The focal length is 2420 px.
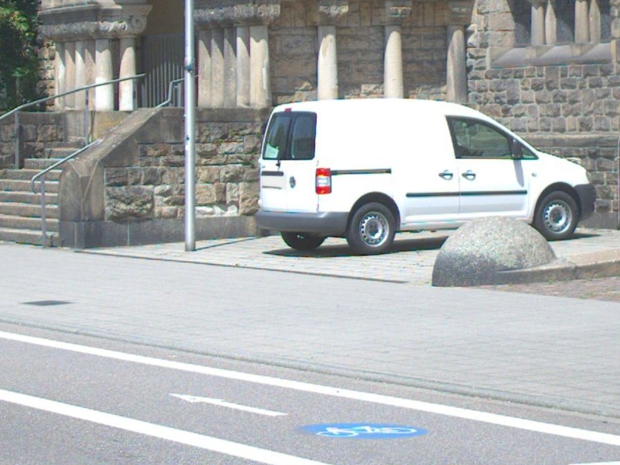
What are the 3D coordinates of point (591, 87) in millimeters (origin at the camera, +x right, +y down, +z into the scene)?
(3794, -1936, 32661)

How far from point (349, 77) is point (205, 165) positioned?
2588 millimetres

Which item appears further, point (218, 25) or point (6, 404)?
point (218, 25)

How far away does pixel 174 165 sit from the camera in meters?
32.2

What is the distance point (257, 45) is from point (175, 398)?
61.3 ft

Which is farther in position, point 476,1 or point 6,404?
point 476,1

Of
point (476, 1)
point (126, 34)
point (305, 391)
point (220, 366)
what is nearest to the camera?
point (305, 391)

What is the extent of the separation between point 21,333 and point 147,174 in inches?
450

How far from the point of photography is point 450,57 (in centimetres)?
3474

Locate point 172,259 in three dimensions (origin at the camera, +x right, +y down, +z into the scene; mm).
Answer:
(-1682, 322, 29662)

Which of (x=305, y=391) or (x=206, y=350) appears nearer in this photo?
(x=305, y=391)

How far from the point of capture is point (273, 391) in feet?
52.2

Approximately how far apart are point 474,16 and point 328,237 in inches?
240

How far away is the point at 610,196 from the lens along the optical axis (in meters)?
30.1

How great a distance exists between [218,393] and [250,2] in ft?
60.5

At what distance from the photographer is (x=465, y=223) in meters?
29.1

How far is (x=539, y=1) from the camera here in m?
34.5

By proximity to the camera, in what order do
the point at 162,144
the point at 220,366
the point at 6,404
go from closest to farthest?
the point at 6,404, the point at 220,366, the point at 162,144

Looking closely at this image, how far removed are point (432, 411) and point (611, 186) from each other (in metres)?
16.0

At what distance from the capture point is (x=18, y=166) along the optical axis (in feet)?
125

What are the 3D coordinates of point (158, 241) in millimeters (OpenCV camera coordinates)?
(-2015, 119, 32248)

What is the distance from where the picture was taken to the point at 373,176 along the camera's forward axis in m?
28.4

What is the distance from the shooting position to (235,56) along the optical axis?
113 ft
